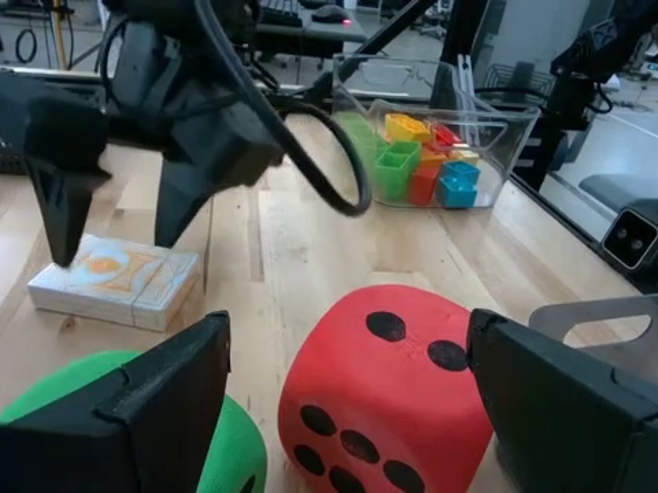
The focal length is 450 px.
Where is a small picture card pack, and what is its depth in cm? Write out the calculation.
Pixel: (118, 280)
Endpoints: (43, 268), (190, 294)
Apparent size = √((190 − 43)² + (294 − 268)²) = 149 px
Actual size ≈ 10.0 cm
Depth = focal length × actual size / apparent size = 450 × 10.0 / 149 = 30.2 cm
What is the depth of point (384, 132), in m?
0.455
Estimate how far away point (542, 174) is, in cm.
81.4
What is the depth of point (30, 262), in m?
0.330
